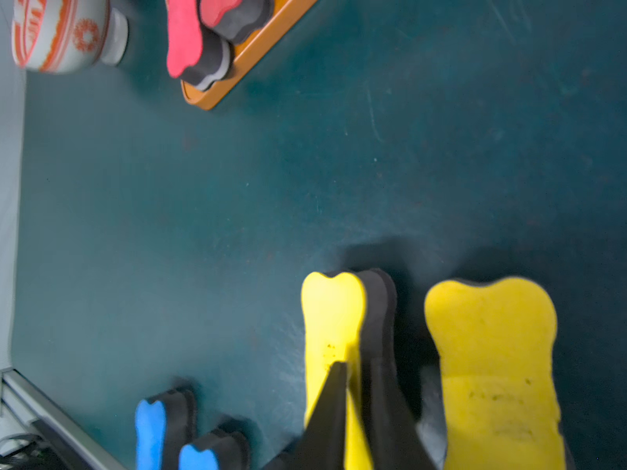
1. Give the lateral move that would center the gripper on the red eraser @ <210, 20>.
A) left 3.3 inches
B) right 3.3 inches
A) left 3.3 inches
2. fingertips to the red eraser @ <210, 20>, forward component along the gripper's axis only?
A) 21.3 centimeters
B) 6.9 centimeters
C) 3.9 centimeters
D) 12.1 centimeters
D) 12.1 centimeters
